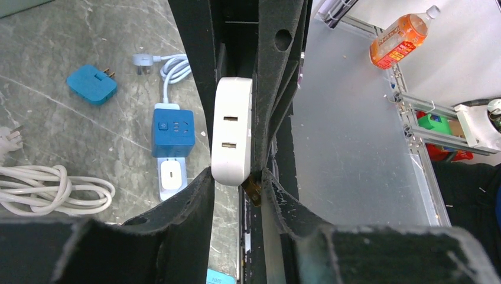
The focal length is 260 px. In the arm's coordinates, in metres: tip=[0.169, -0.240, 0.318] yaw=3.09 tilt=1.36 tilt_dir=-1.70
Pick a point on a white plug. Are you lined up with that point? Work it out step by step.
White plug: at (230, 163)
Spot straight below the gripper: (239, 173)
Offset right in the image ≈ -0.013 m
Offset up in the image ≈ -0.005 m (measured in the arm's xy plane; from this camera angle, the point appears above the landing spot)
Image right, in the arm's axes = (cos(yaw), sin(yaw)) = (cos(3.09), sin(3.09)) = (-0.999, 0.052)
Image up, in the arm's axes = (-sin(yaw), cos(yaw)) = (-0.052, -0.999)
Move = offset right · image right + offset up · image up = -0.013 · (-0.999, 0.052) + (-0.005) · (-0.052, -0.999) = (0.013, 0.004) m
Goal = tip + move = (0.169, -0.240) + (0.013, 0.004) = (0.182, -0.236) m
Distance to move = √(0.013² + 0.004²) = 0.014 m
Lined up (within 0.02 m)? 0.014 < 0.02, so yes
